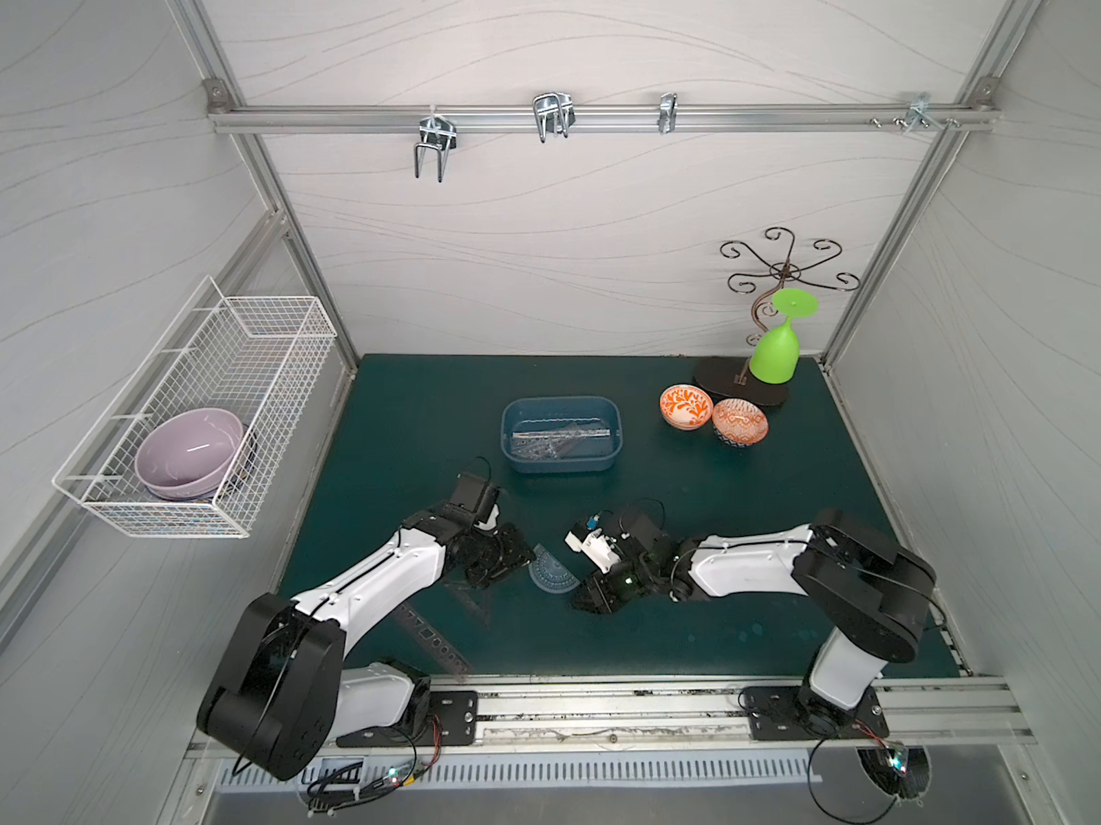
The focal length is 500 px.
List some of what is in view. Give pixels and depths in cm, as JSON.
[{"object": "blue plastic storage box", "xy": [539, 434], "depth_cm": 107.8}, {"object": "small clear triangle ruler", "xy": [480, 600], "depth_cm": 86.8}, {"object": "clear stencil template ruler", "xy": [549, 445], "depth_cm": 106.4}, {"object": "long thin clear ruler", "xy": [553, 434], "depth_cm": 107.6}, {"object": "white wire basket", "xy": [235, 372], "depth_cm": 77.4}, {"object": "green plastic goblet", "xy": [776, 355], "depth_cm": 92.8}]
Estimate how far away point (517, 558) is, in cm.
76.6
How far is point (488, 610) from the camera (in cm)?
85.8
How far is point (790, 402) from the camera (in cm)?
115.2
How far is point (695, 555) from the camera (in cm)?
66.5
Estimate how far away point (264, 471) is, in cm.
63.4
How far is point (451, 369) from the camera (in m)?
1.224
